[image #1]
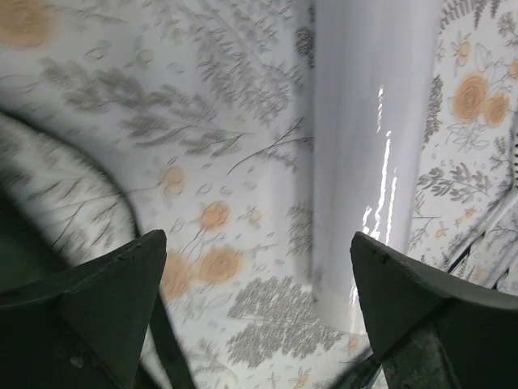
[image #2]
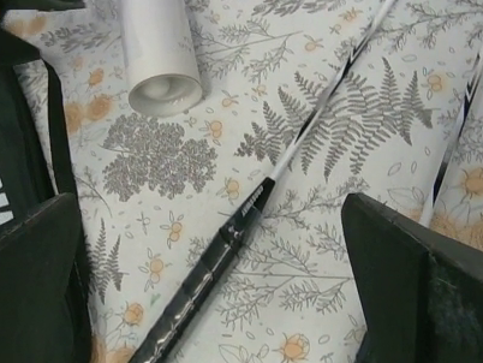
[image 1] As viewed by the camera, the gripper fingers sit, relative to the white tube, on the left.
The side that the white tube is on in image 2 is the left.
